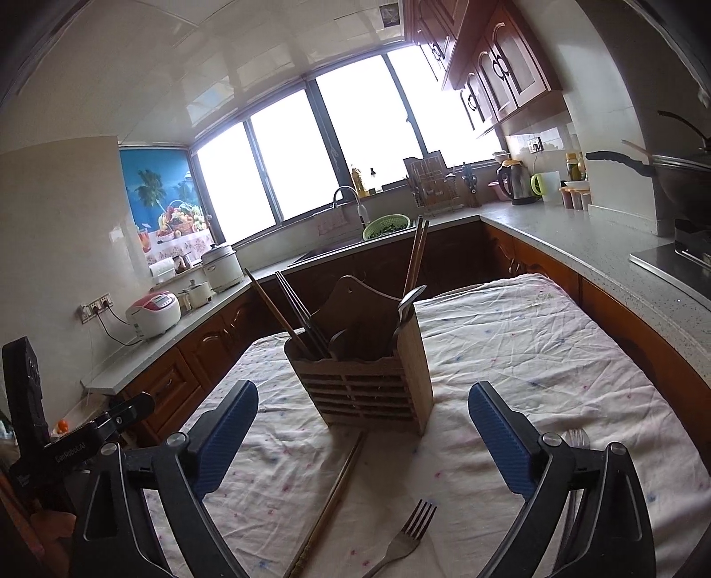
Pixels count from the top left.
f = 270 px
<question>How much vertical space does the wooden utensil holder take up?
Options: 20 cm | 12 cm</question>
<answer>12 cm</answer>
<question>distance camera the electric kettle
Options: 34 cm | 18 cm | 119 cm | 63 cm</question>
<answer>119 cm</answer>
